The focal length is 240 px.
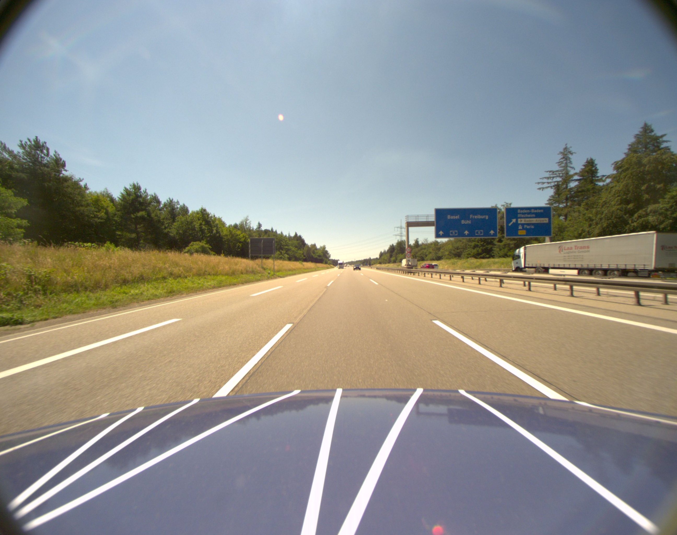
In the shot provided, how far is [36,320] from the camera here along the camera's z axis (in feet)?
26.2

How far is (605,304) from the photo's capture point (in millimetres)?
8026

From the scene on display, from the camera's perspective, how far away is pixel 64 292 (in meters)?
10.2

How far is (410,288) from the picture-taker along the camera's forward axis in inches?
586

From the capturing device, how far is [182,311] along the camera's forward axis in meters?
9.77

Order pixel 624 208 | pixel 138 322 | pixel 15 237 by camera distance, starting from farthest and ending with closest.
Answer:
1. pixel 624 208
2. pixel 15 237
3. pixel 138 322

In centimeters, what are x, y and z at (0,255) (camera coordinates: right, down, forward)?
(-1359, -58, 953)

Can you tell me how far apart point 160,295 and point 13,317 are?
569 cm

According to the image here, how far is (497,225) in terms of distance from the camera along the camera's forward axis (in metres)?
35.1

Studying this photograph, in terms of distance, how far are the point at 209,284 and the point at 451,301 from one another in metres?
17.6

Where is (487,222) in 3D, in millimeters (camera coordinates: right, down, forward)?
(21850, -7023, 35226)

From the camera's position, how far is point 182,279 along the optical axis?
17.2 meters

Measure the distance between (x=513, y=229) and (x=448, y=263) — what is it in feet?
134

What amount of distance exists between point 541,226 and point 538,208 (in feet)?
8.81

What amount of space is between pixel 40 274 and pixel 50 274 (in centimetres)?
29

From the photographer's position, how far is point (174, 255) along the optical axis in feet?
64.7

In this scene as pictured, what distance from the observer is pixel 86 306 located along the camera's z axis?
985 centimetres

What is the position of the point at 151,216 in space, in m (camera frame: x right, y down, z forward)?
(-27.66, -7.84, 34.82)

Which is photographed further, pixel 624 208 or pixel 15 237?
pixel 624 208

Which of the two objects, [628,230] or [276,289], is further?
[628,230]

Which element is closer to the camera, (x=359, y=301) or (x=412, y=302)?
(x=412, y=302)

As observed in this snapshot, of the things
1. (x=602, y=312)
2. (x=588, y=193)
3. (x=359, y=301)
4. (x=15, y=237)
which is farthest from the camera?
(x=588, y=193)

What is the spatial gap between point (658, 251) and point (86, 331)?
111ft
